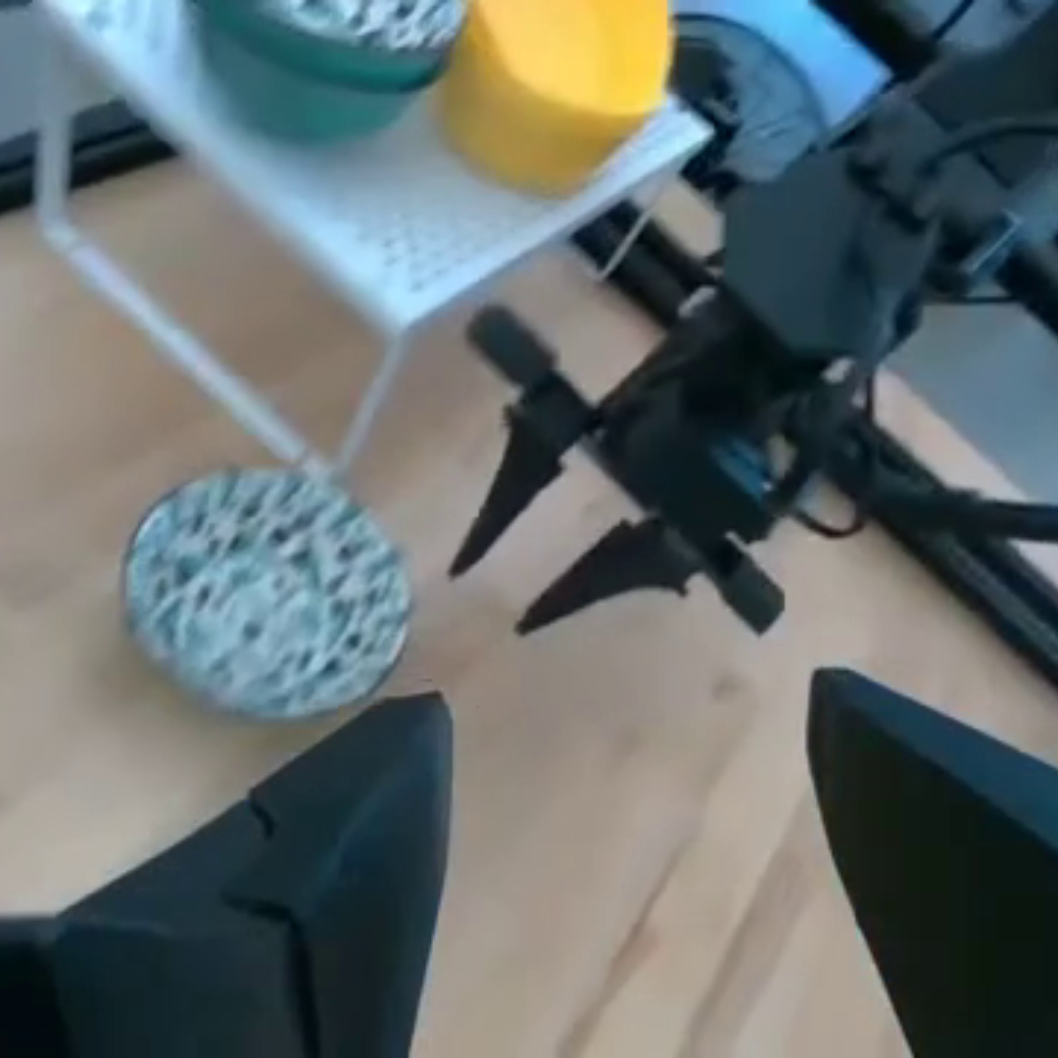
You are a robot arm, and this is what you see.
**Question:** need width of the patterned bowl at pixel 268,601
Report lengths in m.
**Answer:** ~0.12 m

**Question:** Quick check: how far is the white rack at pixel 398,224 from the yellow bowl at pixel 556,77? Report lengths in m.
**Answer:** ~0.10 m

